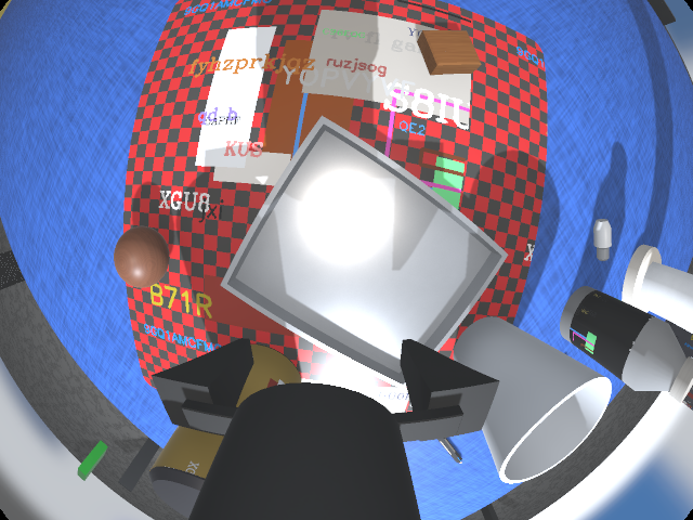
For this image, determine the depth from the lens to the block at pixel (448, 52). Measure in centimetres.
12.5 centimeters
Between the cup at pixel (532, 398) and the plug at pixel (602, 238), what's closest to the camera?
the cup
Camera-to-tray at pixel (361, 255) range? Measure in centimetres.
16.7 centimeters
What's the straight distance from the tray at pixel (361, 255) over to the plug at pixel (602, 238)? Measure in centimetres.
21.8 centimeters
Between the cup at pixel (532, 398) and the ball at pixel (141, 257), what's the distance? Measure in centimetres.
22.7 centimeters
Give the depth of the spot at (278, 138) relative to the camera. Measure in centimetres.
15.3 centimeters
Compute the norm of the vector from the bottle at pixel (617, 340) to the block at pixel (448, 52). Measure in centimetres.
23.6 centimeters
